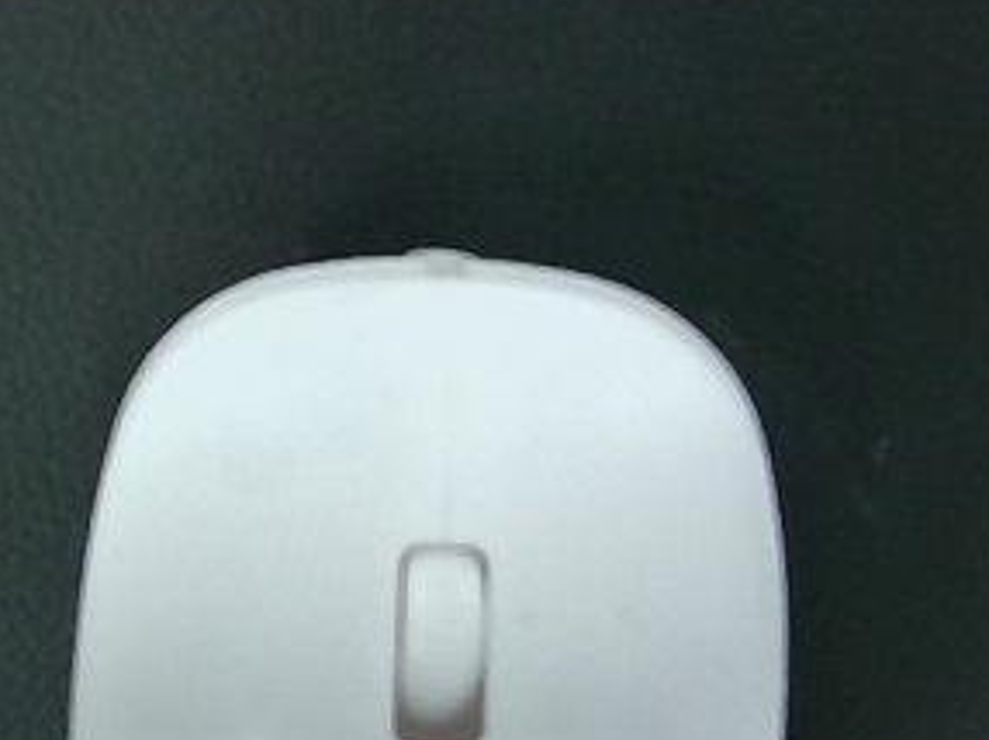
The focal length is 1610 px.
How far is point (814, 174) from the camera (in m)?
0.154
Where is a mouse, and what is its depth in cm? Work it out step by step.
Position in the image: (427, 669)
Opposite edges: (74, 710), (783, 710)
Size in the image = 783 − 74 = 709 px
True size ≈ 6.0 cm
Distance from the camera = focal length × true size ÷ size in the image = 1610 × 6.0 ÷ 709 = 13.6 cm
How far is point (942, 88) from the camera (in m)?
0.153
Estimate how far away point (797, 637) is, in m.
0.164
